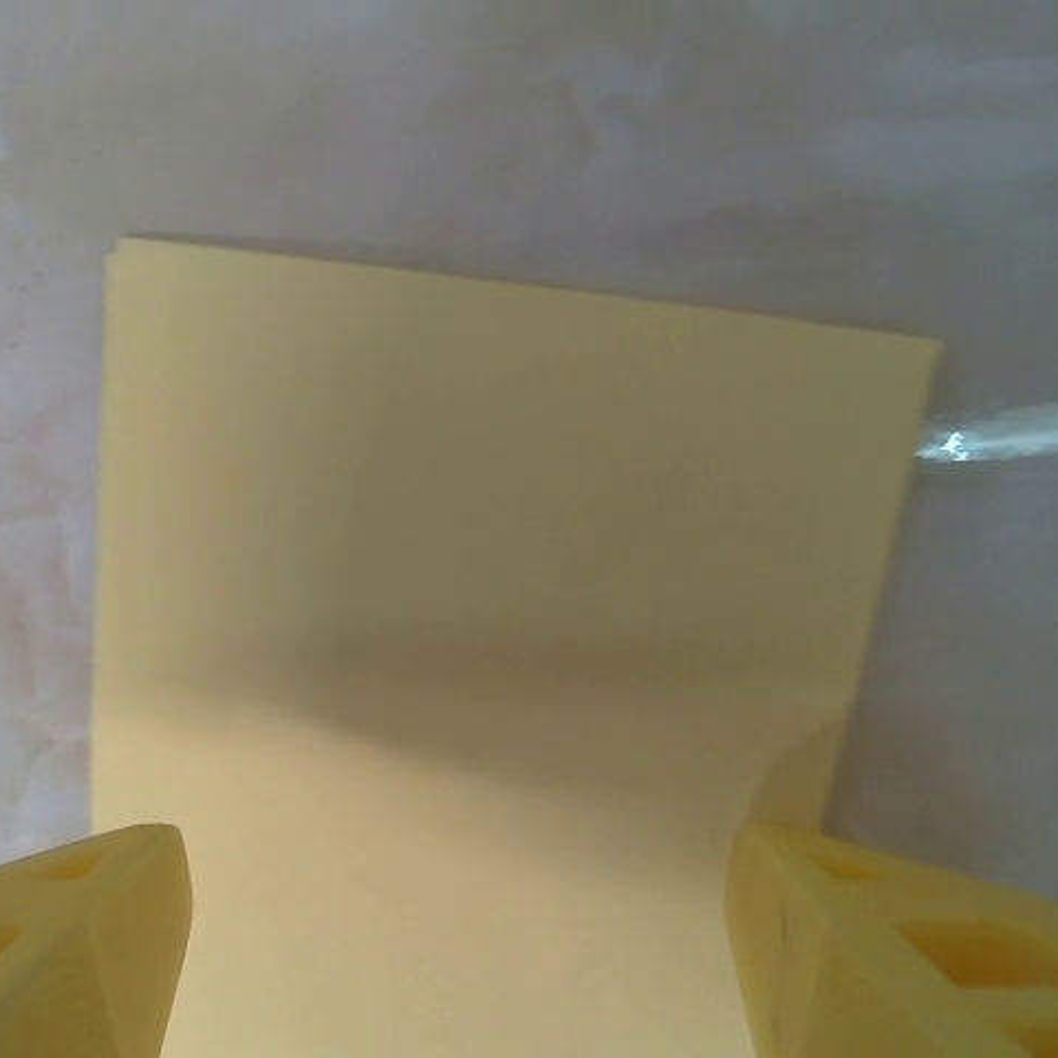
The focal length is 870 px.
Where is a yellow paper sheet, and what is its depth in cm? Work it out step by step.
Position in the image: (490, 574)
Edges: (98, 640), (835, 731)
Size in the image = √((835 - 98)² + (731 - 640)²) = 743 px
Real size ≈ 9.3 cm
Depth = focal length × real size / size in the image = 870 × 9.3 / 743 = 10.9 cm
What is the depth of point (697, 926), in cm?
10.1
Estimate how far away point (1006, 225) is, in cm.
8.0
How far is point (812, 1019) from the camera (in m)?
0.07
